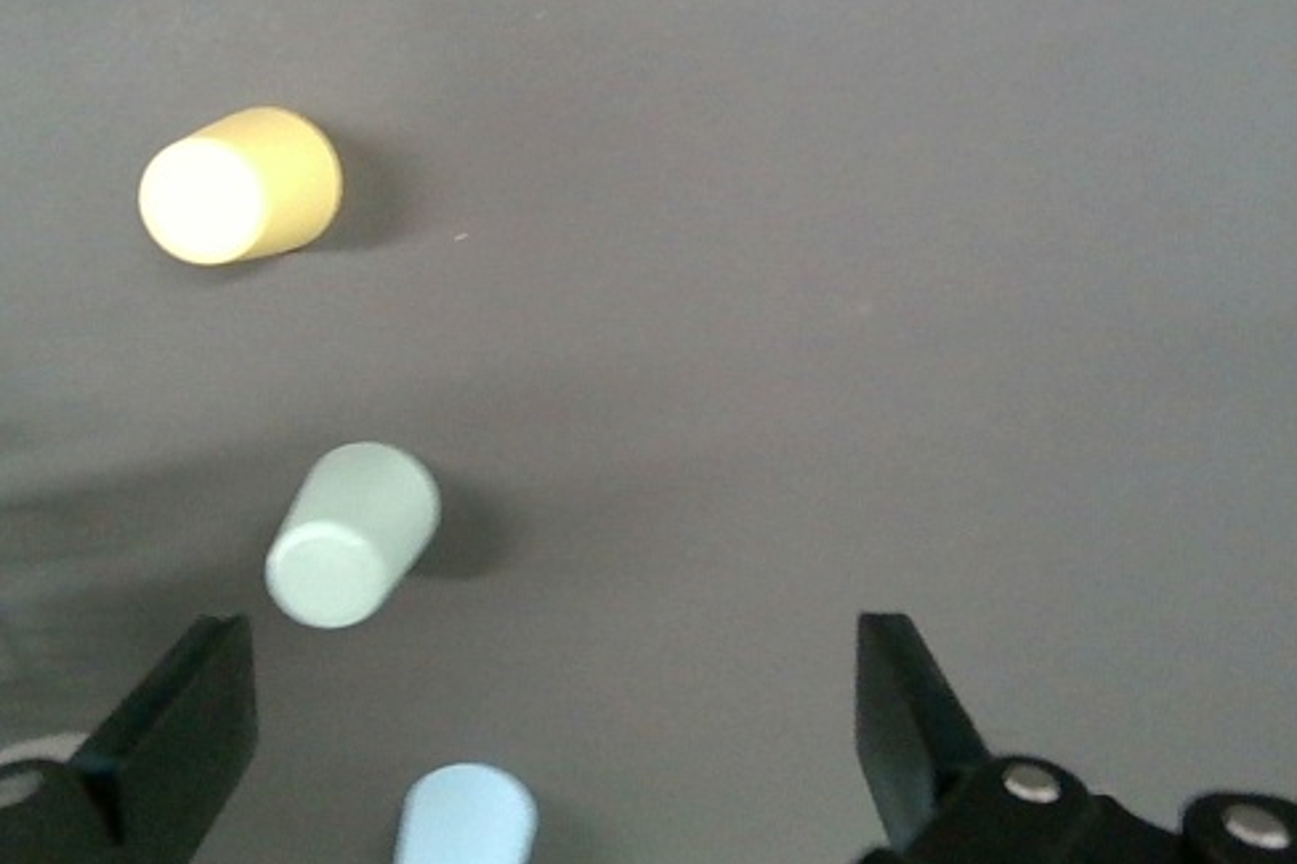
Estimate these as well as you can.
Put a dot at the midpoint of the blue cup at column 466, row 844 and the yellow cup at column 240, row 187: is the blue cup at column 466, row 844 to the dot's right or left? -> right
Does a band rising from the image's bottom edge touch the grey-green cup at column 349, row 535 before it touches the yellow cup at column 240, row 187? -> yes
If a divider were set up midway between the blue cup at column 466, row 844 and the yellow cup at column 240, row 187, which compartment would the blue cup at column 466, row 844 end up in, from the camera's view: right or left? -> right
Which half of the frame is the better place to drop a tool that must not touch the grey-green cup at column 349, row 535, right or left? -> right
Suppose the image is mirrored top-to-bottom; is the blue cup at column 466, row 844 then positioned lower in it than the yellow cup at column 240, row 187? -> no
